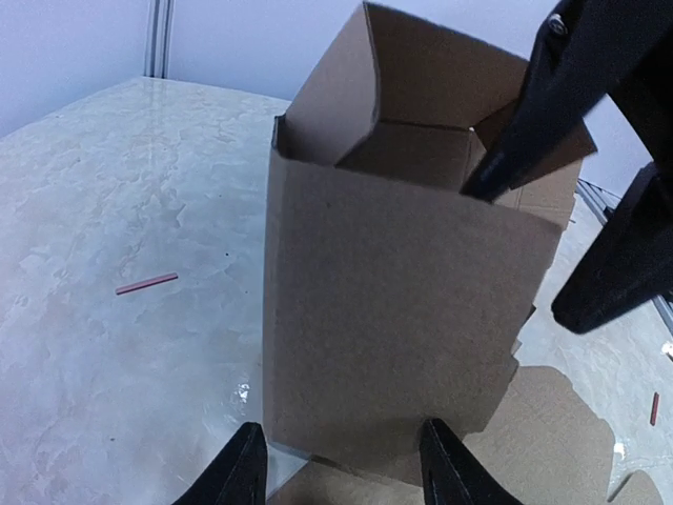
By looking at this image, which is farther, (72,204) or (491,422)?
(72,204)

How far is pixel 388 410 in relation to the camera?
0.311 ft

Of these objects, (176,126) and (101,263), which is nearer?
(101,263)

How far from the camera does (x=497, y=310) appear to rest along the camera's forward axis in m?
0.077

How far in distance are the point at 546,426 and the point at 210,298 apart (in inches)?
7.41

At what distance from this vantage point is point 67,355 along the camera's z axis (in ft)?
0.436

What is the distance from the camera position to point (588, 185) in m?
0.541

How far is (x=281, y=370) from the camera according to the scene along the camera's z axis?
0.095 metres

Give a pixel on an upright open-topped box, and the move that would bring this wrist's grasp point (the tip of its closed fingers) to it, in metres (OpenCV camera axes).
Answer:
(400, 316), offset (0.013, -0.037, -0.013)

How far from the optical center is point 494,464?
0.139 m

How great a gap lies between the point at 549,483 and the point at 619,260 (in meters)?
0.134

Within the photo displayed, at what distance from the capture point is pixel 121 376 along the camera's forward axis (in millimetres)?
135

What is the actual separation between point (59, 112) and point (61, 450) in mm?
403

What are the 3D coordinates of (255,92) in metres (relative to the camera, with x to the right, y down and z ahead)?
(-0.134, -0.260, 0.553)

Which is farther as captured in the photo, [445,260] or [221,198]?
[221,198]

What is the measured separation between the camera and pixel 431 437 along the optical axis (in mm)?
84

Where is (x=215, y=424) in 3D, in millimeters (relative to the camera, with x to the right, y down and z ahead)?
(-49, 68, 131)

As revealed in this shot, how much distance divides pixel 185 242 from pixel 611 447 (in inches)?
11.02
